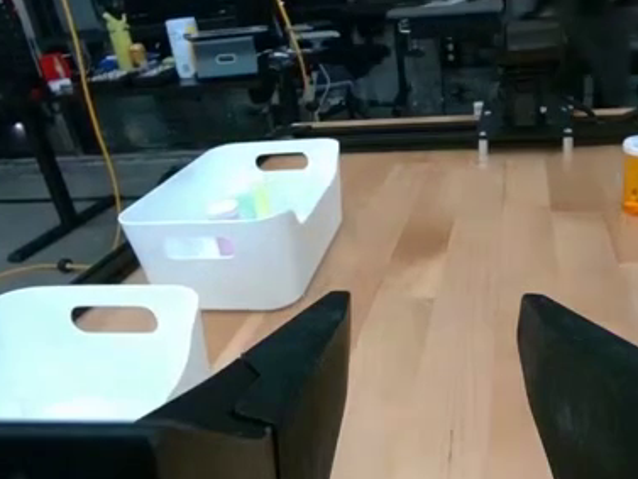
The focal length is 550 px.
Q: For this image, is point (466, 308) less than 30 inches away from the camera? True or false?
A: True.
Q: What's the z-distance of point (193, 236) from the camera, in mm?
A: Approx. 420 millimeters.
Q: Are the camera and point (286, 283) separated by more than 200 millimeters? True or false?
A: True.
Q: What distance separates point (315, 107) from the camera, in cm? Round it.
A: Approx. 231 centimeters.
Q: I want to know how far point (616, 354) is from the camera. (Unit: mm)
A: Approx. 72 millimeters.
